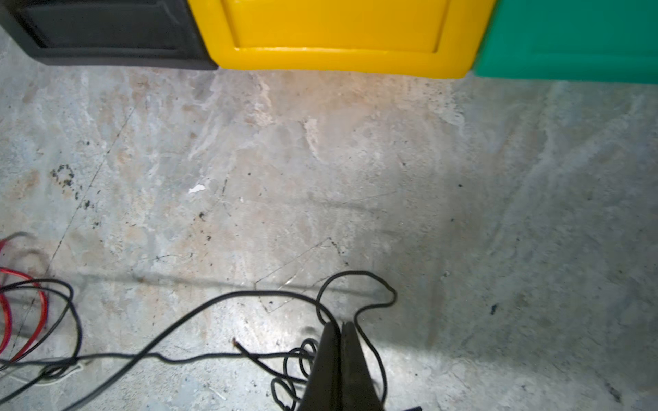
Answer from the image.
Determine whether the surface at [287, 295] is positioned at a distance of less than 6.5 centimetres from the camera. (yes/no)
no
